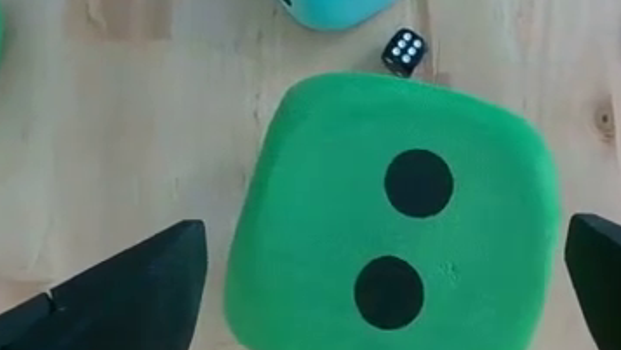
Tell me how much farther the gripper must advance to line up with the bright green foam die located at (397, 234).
Approximately 1.0 inches.
